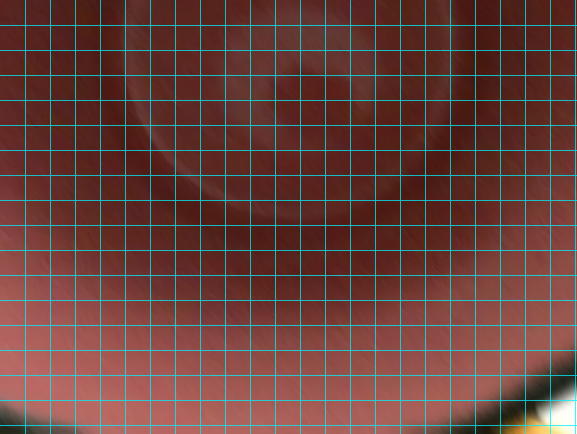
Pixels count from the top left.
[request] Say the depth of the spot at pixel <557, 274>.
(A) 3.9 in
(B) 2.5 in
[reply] B
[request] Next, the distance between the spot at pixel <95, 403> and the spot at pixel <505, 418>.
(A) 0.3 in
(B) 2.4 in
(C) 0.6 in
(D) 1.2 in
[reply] D
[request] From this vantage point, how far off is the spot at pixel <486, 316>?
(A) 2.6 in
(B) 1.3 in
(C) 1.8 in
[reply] A
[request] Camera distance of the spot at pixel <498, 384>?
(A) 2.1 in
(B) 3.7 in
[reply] A
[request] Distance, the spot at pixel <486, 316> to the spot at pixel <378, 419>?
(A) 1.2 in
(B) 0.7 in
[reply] B
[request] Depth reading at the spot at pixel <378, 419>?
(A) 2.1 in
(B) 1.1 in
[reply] A
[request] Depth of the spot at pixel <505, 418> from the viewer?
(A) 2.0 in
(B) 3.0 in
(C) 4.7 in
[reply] A
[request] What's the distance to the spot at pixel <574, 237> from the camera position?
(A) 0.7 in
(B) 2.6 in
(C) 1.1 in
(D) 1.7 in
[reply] B
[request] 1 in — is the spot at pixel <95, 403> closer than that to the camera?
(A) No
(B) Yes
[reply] A
